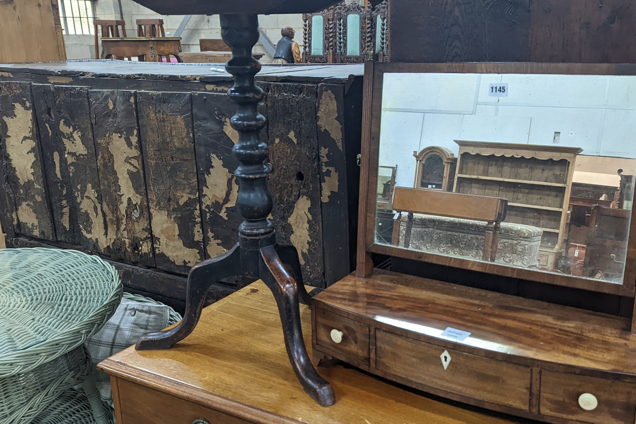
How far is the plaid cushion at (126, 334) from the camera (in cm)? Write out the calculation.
Endpoints: (171, 307), (100, 397)
Real size ~ 35.2 cm
Apparent size = sqrt((171 - 100)**2 + (397 - 307)**2) = 115 px
Focal length ~ 570 px
Depth = focal length * real size / apparent size = 570 * 35.2 / 115 = 174.5 cm
